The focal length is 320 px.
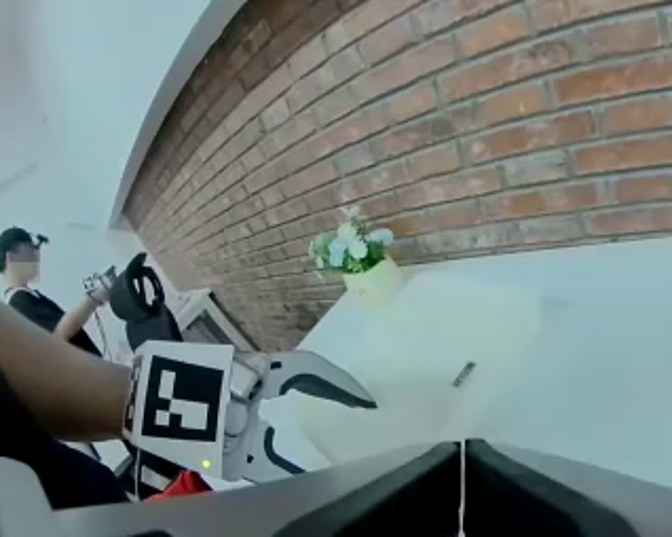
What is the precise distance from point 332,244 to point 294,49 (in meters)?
0.434

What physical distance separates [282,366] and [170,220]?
170.4 centimetres

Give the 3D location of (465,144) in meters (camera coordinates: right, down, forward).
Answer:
(0.221, -0.230, 0.530)

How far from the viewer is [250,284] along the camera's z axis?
5.002 ft

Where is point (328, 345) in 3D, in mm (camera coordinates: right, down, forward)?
(-19, 159, 679)

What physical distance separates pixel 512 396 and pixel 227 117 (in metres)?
1.003

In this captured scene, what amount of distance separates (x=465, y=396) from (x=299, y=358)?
0.225m

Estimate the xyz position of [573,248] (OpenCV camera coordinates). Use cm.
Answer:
(42.9, -4.5, 48.0)

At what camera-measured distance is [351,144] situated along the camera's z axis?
706 millimetres

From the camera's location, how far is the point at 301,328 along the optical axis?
147.3 centimetres

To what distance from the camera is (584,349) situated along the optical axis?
1.002 ft

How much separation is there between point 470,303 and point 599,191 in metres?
0.302

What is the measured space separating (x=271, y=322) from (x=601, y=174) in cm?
153.1

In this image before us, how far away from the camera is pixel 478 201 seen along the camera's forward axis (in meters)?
0.576

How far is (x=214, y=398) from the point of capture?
0.227 metres

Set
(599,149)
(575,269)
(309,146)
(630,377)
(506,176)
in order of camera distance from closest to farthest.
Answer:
(630,377) → (599,149) → (575,269) → (506,176) → (309,146)

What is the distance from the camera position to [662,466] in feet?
0.487

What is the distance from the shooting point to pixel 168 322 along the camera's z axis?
858 millimetres

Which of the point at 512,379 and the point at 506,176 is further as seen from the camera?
the point at 506,176

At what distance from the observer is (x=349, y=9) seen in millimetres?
531

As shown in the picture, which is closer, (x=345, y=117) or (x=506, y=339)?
(x=506, y=339)

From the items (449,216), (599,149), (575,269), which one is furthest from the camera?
(449,216)

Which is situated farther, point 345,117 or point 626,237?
point 345,117
